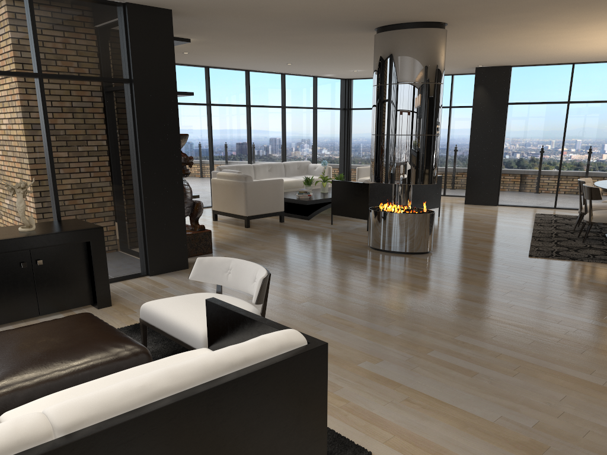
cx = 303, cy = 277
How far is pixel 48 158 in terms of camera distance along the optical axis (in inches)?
192

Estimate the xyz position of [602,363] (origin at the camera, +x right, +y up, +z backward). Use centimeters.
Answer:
(206, -59, -361)

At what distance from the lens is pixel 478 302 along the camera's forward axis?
4.88 metres

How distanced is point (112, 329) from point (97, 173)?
2791mm

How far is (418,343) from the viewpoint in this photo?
155 inches

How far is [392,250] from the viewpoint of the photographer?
22.3 ft

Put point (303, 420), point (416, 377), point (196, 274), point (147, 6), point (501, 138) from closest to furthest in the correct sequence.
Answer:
point (303, 420) → point (416, 377) → point (196, 274) → point (147, 6) → point (501, 138)

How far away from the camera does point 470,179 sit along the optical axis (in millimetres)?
10986

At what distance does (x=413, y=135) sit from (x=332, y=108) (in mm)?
6795

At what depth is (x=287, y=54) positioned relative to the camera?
28.1 ft

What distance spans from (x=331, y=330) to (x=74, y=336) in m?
2.00

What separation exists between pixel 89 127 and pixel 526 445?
184 inches

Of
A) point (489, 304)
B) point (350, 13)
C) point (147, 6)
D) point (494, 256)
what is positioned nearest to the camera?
point (489, 304)

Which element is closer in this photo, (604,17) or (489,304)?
(489,304)

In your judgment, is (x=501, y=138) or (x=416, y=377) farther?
(x=501, y=138)

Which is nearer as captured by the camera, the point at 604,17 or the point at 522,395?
the point at 522,395

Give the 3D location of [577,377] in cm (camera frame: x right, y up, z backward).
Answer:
(178, -65, -340)

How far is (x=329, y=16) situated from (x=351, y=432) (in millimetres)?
4681

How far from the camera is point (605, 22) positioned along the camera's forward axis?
6.07 m

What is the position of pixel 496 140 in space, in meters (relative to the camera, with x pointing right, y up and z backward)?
(3.90, 2.78, -10.59)

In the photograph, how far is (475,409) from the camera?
9.93 ft

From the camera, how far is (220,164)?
35.7 ft

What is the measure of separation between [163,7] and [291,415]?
4772 millimetres
